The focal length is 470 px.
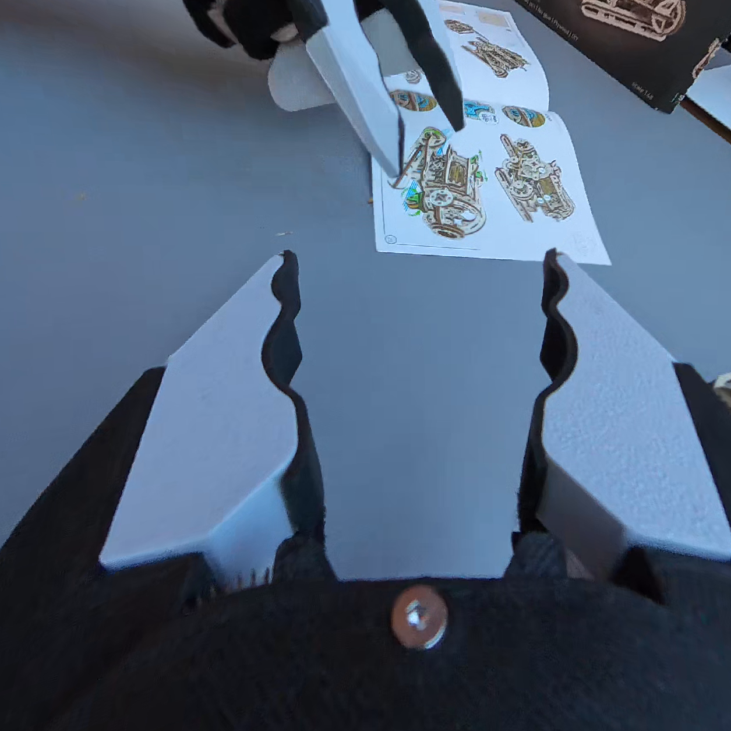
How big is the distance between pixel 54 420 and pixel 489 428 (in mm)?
163

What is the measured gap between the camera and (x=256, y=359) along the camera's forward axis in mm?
95

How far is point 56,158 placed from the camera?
0.241 m

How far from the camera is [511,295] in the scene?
0.777 feet

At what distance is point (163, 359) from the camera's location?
0.202m

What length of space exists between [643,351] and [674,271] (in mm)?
226

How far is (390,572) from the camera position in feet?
0.580

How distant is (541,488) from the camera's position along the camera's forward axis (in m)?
0.073

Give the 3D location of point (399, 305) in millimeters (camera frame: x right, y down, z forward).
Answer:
(19, -31, 226)

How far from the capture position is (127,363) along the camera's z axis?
200mm

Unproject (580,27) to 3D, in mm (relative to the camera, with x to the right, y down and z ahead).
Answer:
(196, -308, 359)

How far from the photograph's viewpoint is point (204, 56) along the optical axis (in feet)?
0.964

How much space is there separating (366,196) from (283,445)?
8.21 inches

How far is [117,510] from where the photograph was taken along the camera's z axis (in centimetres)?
7.4

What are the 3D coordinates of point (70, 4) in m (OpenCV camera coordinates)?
(-0.189, -0.237, 0.299)

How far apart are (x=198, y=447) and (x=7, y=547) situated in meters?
0.024

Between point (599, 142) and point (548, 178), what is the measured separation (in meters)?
0.075
